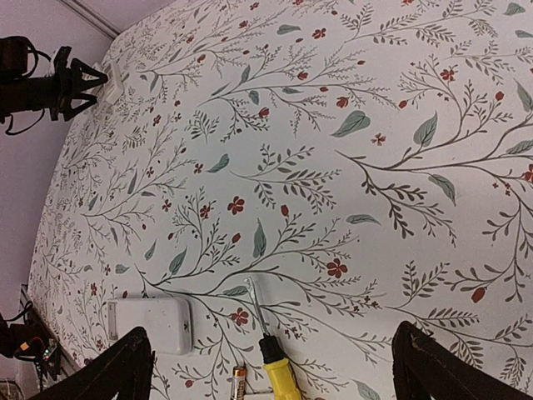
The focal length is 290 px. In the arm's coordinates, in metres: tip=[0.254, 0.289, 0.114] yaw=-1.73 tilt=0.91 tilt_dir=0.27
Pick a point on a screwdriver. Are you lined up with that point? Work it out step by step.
Screwdriver: pixel (276, 366)
Where the gripper would land, going straight down: (342, 320)
Error right in the image ≈ -0.044 m
Error up in the image ≈ -0.031 m
Image right, in the arm's axes = (cos(yaw), sin(yaw)) = (cos(-1.73), sin(-1.73)) = (-0.159, -0.987)
Image up, in the arm's axes = (-sin(yaw), cos(yaw)) = (0.987, -0.159)
Move = error right × image right + error up × image up = -0.044 × (-0.159, -0.987) + (-0.031) × (0.987, -0.159) = (-0.024, 0.048) m
New position = tip + move = (0.254, 0.289) + (-0.024, 0.048) = (0.230, 0.337) m
Length of the move = √((-0.024)² + 0.048²) = 0.054 m
Lined up (within 0.02 m)? 0.054 ≥ 0.02, so no
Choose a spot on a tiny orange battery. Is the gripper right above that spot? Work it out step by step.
Tiny orange battery: pixel (239, 371)
Where the gripper would land, going straight down: (342, 320)
Error right in the image ≈ -0.081 m
Error up in the image ≈ -0.042 m
Image right, in the arm's axes = (cos(yaw), sin(yaw)) = (cos(-1.73), sin(-1.73)) = (-0.159, -0.987)
Image up, in the arm's axes = (-sin(yaw), cos(yaw)) = (0.987, -0.159)
Move = error right × image right + error up × image up = -0.081 × (-0.159, -0.987) + (-0.042) × (0.987, -0.159) = (-0.029, 0.087) m
New position = tip + move = (0.254, 0.289) + (-0.029, 0.087) = (0.225, 0.376) m
Length of the move = √((-0.029)² + 0.087²) = 0.092 m
Lined up (within 0.02 m)? 0.092 ≥ 0.02, so no
